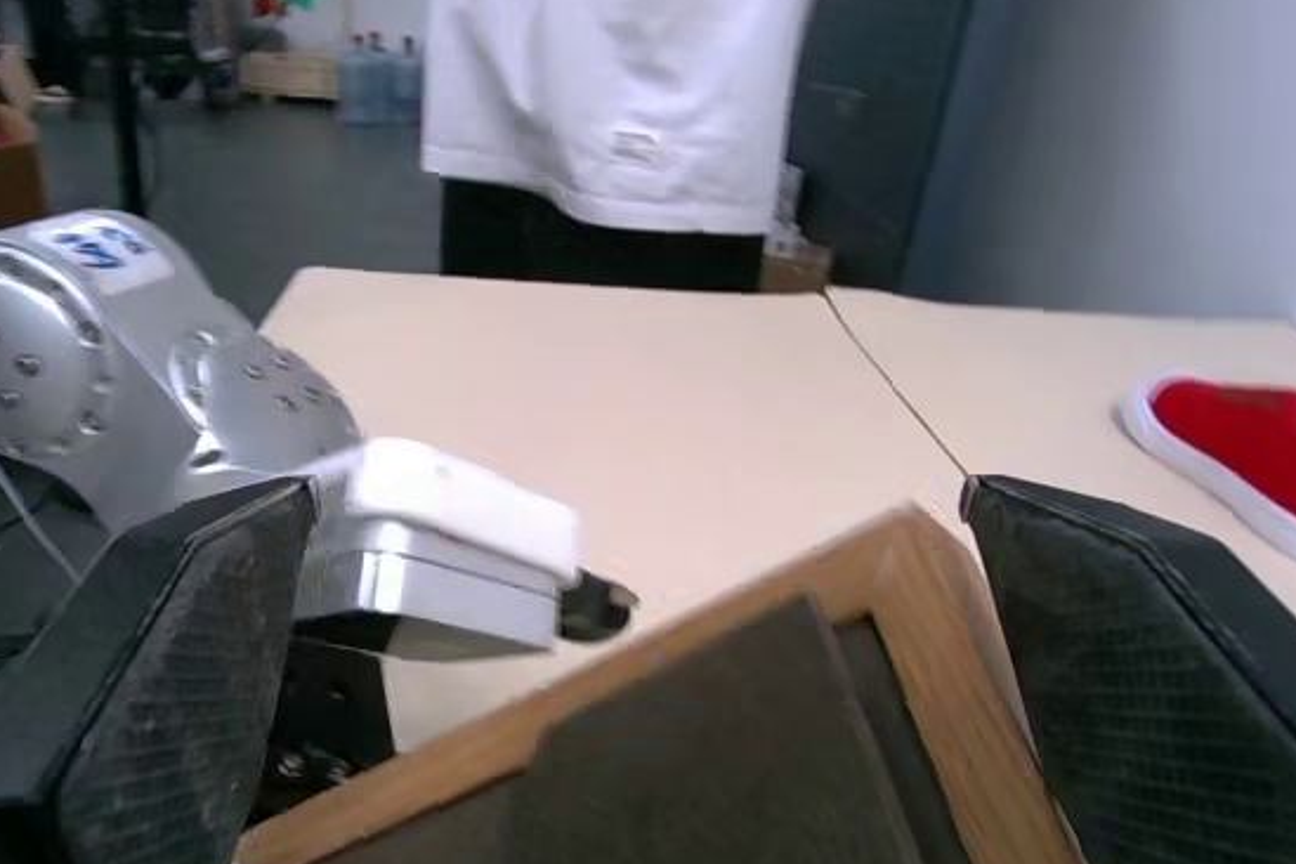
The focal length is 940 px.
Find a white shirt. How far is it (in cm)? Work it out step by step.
Location: (638, 36)
Edge pixels: (429, 25), (796, 54)
Span in pixels = sqrt((796 - 429)**2 + (54 - 25)**2) = 368 px
Actual span ~ 32.8 cm
Distance = focal length * actual span / span in pixels = 940 * 32.8 / 368 = 83.8 cm
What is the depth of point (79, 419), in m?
0.21
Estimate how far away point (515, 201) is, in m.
0.89
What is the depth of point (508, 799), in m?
0.14
